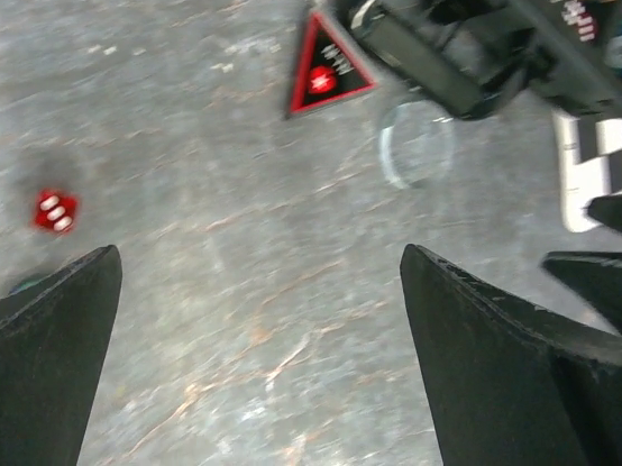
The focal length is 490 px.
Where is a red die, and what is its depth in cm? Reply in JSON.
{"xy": [55, 208], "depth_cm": 21.4}
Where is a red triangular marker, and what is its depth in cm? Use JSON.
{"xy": [334, 78], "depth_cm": 28.2}
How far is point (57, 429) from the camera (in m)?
0.10
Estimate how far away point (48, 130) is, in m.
0.23
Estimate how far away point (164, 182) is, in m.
0.25
